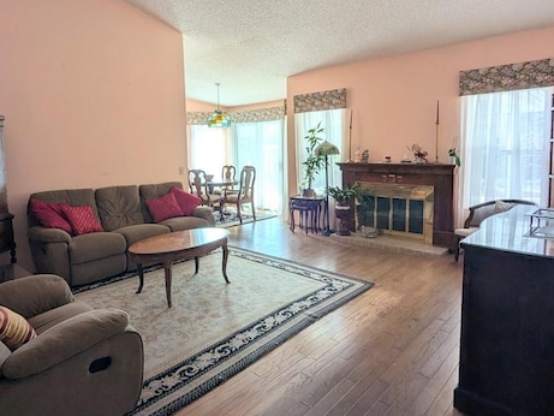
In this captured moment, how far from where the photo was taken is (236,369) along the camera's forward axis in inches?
86.3

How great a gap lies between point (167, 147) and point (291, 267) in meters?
2.48

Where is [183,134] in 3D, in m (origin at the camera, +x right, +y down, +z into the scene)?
(-1.43, -1.13, 5.05)

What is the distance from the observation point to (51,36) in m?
3.40

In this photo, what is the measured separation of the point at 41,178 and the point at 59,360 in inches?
111

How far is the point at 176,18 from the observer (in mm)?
4285

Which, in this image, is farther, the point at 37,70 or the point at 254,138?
the point at 254,138

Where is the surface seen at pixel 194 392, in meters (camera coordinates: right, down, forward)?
(-0.47, 1.02, 1.98)

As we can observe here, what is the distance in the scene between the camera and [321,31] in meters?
4.40

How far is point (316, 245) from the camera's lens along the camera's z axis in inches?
198

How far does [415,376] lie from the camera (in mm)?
2200

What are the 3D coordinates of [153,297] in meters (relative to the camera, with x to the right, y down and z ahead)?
(-1.15, 0.81, 3.15)

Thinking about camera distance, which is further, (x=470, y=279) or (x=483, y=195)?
(x=483, y=195)

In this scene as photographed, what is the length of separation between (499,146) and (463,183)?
1.94 feet

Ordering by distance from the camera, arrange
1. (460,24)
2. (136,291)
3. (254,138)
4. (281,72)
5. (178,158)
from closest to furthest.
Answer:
(136,291) < (460,24) < (178,158) < (281,72) < (254,138)

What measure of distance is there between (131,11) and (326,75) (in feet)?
10.3

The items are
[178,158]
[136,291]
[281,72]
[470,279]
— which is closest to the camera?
[470,279]

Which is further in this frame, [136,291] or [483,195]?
[483,195]

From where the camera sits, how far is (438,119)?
4.80m

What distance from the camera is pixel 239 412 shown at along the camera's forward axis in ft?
6.10

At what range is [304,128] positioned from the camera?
6.09 meters

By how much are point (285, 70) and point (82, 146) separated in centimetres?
358

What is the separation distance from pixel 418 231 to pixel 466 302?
3.32m
